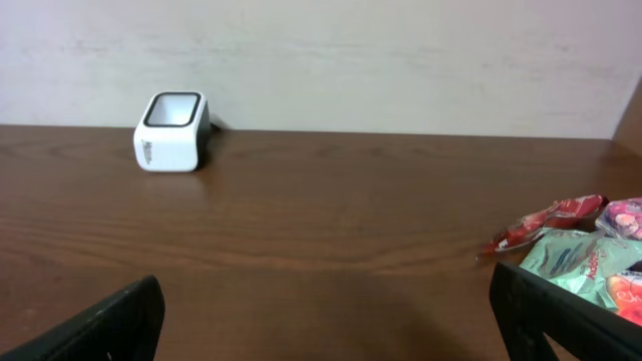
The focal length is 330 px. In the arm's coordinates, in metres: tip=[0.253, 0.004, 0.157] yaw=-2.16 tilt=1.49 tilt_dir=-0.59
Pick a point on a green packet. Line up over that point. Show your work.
Green packet: pixel (574, 257)
Spot straight below the gripper: below the picture
Error right in the picture ≈ 0.237 m
Error up in the picture ≈ 0.161 m
Picture right, in the arm's axes = (cos(yaw), sin(yaw)) = (cos(-2.16), sin(-2.16)) = (-0.556, -0.831)
Picture up, in the arm's axes = (-sin(yaw), cos(yaw)) = (0.831, -0.556)
Move = error right × picture right + error up × picture up = 0.237 × (-0.556, -0.831) + 0.161 × (0.831, -0.556) = (0.002, -0.286) m
Target = tip + move = (0.253, 0.004) + (0.002, -0.286) = (0.255, -0.282) m
Length of the move = √(0.002² + (-0.286)²) = 0.286 m
Lined up to begin with (within 0.02 m)? 0.286 ≥ 0.02, so no
